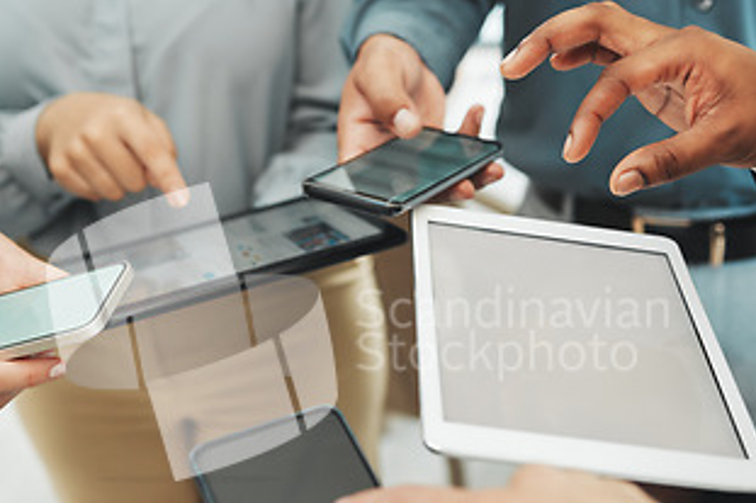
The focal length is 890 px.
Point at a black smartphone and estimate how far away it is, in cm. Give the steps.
Location: (404, 171)
Edge pixels: (309, 195), (499, 147)
Apparent size = √((499 − 309)² + (195 − 147)²) = 196 px
Actual size ≈ 14.0 cm
Depth = focal length × actual size ÷ apparent size = 890 × 14.0 ÷ 196 = 63.6 cm
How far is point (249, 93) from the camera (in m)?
0.89
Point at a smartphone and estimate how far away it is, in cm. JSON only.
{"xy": [30, 317], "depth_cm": 53.7}
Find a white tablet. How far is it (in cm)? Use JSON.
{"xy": [574, 353], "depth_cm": 48.3}
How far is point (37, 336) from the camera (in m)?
0.52
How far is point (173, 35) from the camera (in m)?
0.83
